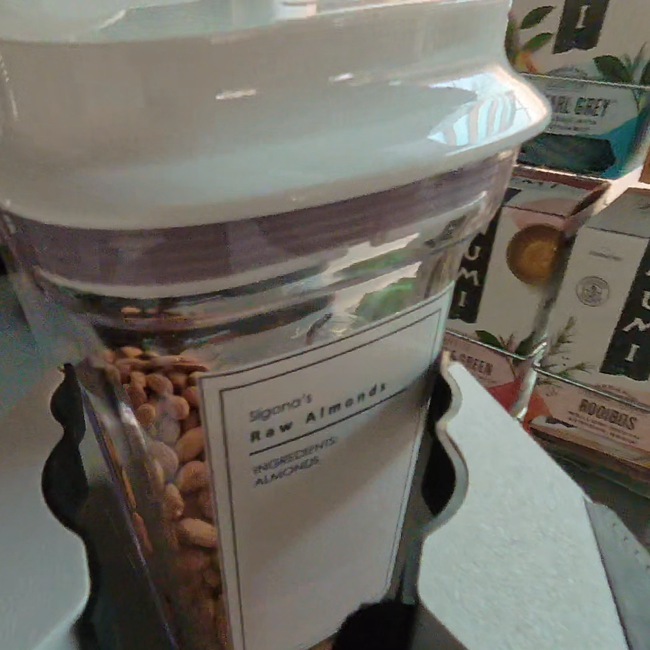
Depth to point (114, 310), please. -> approx. 87mm
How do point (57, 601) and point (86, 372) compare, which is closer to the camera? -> point (57, 601)
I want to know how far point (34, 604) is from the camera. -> approx. 61mm
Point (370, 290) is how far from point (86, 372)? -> approx. 59mm
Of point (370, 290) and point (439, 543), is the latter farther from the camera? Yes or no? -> no
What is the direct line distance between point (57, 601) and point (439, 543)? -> approx. 53mm
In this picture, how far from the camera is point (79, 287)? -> approx. 84mm
